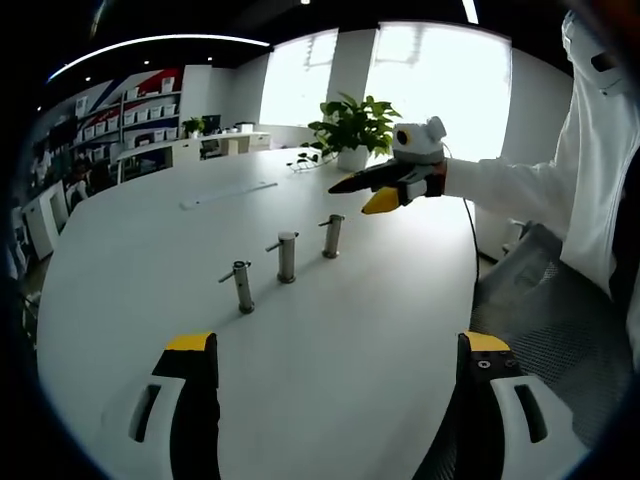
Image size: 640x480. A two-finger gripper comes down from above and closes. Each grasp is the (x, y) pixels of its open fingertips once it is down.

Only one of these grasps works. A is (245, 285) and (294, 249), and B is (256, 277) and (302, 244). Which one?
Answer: B

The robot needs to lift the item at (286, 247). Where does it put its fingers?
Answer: [[264, 254], [306, 263]]

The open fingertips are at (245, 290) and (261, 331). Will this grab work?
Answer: No

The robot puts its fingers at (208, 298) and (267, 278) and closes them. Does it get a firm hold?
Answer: Yes

